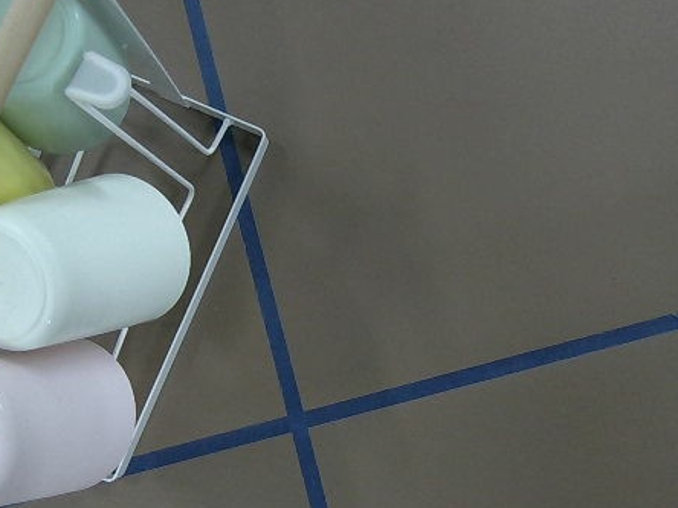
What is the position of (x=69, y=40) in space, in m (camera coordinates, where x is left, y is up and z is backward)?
(0.110, 0.087, -0.298)

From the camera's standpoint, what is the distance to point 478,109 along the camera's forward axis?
1.444 feet

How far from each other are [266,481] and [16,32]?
0.270 metres

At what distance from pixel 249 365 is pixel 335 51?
7.91 inches

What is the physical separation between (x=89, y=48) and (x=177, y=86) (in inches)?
5.76

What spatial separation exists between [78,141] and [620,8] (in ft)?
1.081

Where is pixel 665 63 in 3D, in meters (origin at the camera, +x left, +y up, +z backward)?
(-0.199, 0.117, -0.439)

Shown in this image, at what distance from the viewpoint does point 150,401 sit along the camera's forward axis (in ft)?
1.374

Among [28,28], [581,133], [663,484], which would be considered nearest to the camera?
[28,28]

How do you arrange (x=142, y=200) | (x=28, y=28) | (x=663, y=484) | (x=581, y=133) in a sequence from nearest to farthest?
(x=28, y=28)
(x=142, y=200)
(x=663, y=484)
(x=581, y=133)

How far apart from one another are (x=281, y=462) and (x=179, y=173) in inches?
7.36

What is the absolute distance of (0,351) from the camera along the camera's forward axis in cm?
29.3

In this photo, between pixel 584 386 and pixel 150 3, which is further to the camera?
pixel 150 3

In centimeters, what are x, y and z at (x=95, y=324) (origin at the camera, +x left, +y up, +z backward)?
(10.3, -3.0, -30.0)

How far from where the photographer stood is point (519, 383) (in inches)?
16.32

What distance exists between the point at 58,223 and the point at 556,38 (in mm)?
316

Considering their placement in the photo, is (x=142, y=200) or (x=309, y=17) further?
(x=309, y=17)

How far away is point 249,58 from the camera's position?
17.76 inches

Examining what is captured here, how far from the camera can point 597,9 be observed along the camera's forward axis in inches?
17.56

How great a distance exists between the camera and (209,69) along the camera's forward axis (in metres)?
0.451

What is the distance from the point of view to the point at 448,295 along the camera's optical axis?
0.425m

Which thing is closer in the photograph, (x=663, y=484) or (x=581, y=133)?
(x=663, y=484)

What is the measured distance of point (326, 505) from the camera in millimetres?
410
